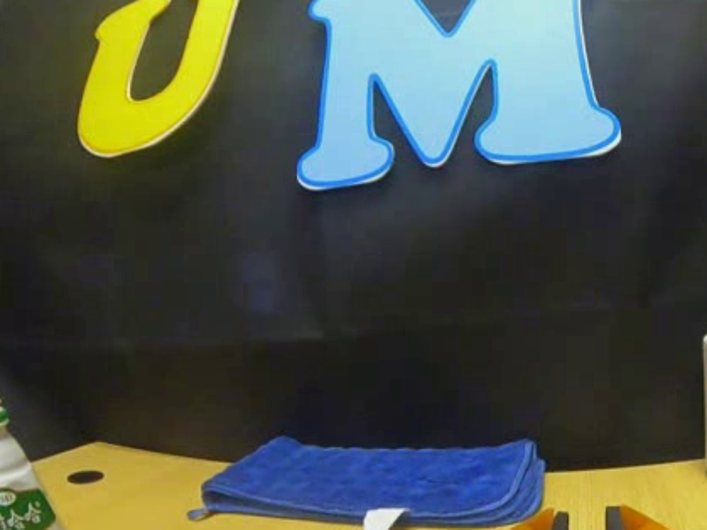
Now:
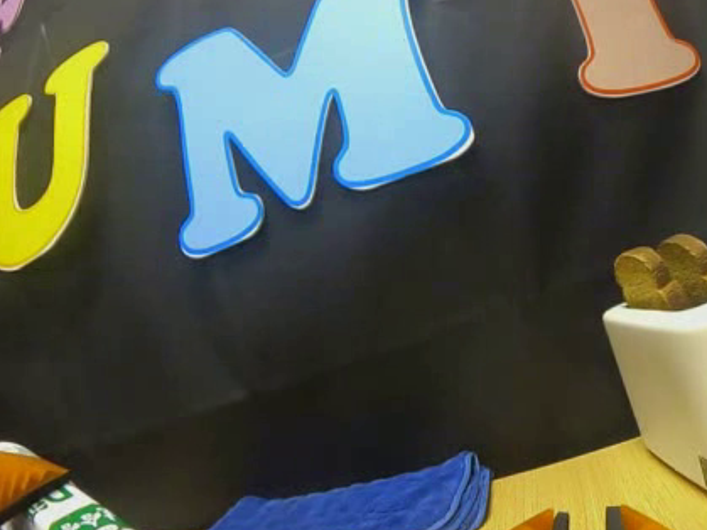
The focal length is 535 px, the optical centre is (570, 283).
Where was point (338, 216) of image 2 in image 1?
[466, 183]
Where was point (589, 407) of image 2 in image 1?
[659, 422]
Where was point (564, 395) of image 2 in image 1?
[636, 405]
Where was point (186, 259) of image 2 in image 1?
[298, 187]
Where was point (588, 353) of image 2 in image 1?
[672, 370]
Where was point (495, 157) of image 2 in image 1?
[627, 162]
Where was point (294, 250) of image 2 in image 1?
[412, 205]
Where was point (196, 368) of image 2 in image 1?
[273, 300]
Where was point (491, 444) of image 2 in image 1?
[551, 438]
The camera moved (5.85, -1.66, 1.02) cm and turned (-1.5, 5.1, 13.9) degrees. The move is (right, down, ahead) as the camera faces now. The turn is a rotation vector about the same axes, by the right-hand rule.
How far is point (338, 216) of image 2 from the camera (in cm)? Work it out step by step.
Same point in image 1: (466, 183)
Lens distortion: too large to triangulate
Depth ~ 51.4 cm
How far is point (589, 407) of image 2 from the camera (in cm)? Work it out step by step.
Same point in image 1: (659, 422)
Lens distortion: too large to triangulate
Depth ~ 56.5 cm
